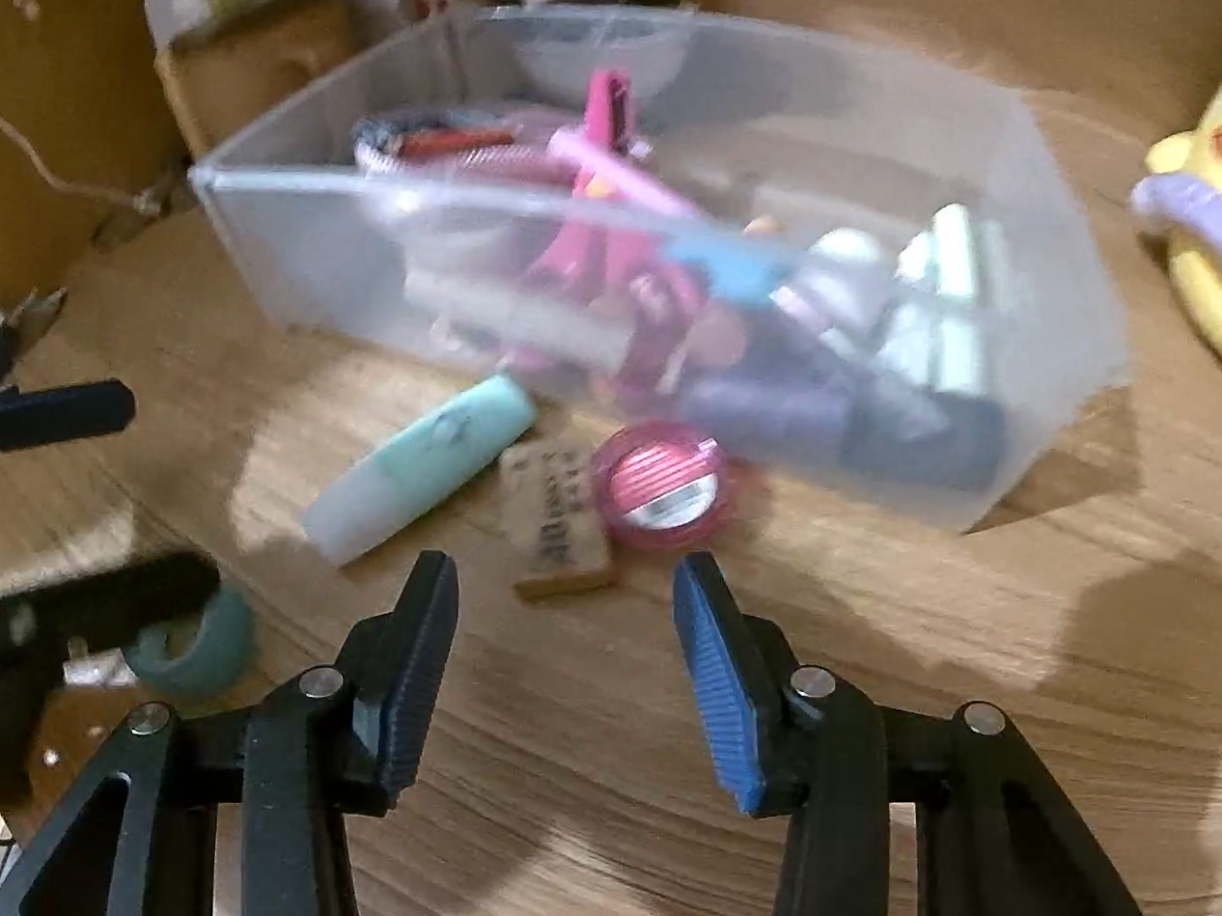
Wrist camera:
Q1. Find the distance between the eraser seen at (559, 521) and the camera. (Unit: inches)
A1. 5.6 inches

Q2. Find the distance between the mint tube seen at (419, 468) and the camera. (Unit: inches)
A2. 6.1 inches

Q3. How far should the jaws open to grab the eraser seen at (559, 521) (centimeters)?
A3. 2.4 centimeters

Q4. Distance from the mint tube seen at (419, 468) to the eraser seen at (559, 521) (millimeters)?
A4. 41 millimeters

